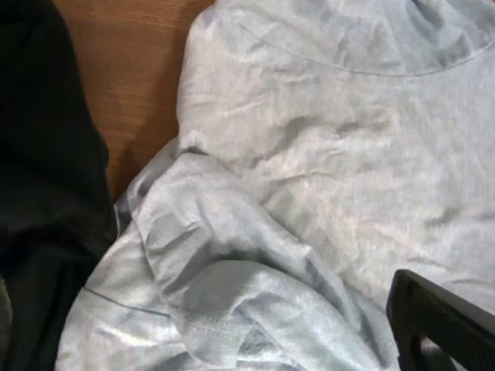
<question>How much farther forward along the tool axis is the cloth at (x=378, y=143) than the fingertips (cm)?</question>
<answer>16.6 centimeters.</answer>
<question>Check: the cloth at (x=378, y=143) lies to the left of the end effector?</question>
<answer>Nope.</answer>
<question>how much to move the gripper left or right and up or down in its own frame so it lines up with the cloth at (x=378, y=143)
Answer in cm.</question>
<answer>Right 11.8 centimeters, then down 3.5 centimeters.</answer>
